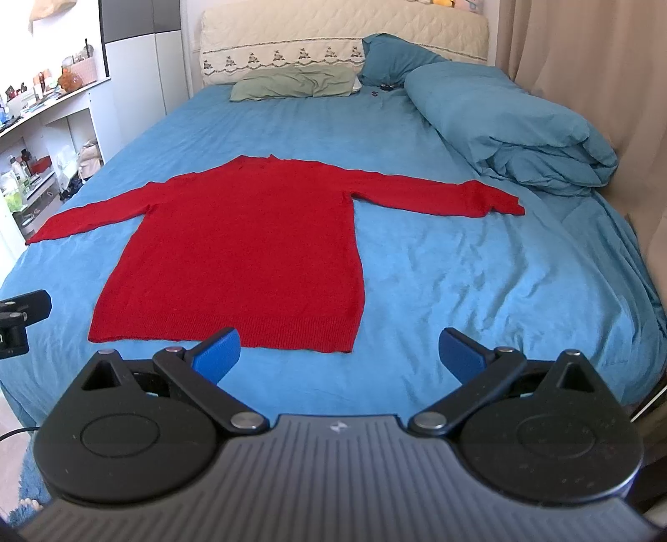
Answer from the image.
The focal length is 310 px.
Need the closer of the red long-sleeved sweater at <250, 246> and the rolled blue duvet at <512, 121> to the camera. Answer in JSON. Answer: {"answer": "red long-sleeved sweater"}
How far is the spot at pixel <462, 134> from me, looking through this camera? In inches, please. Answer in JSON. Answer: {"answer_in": 30.4}
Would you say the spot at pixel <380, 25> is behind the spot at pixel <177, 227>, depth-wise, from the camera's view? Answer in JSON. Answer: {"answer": true}
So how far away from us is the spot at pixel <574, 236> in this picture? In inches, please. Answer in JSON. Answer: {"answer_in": 24.0}
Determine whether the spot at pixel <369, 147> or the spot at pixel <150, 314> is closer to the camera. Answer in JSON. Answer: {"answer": "spot at pixel <150, 314>"}
